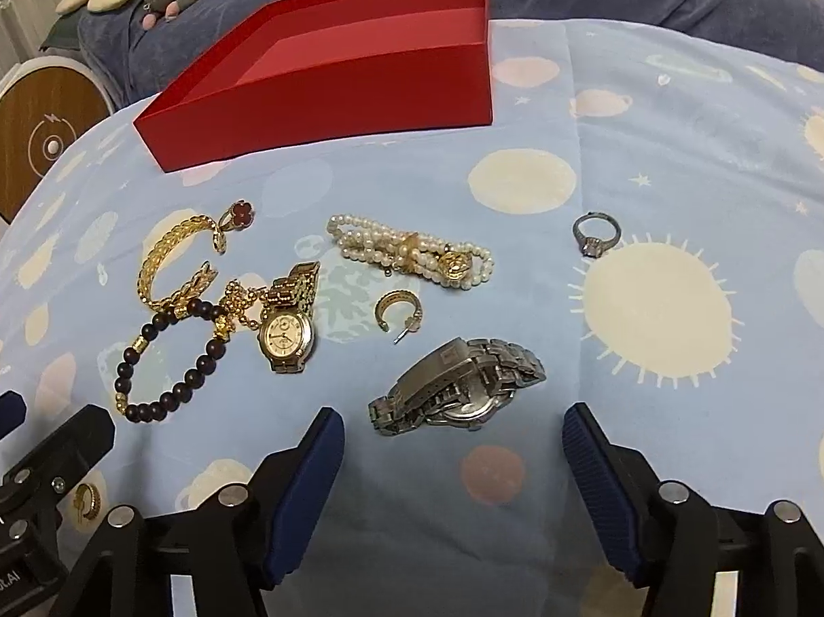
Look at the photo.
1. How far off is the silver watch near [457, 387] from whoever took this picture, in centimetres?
12.3 centimetres
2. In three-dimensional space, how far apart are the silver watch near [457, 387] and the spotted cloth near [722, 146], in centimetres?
19.7 centimetres
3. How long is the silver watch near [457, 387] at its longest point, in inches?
1.9 inches
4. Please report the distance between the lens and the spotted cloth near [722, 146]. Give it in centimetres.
18.5 centimetres
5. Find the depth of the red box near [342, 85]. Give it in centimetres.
19.5 centimetres
